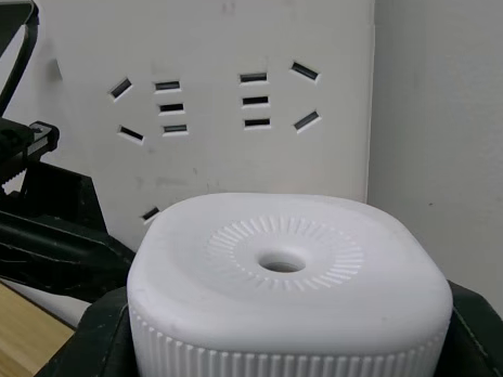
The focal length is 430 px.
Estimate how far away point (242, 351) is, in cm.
6.1
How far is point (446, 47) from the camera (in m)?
0.122
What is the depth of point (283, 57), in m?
0.103
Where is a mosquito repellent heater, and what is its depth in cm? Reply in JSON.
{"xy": [285, 342], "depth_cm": 6.0}
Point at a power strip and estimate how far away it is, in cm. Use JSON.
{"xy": [215, 105], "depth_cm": 10.9}
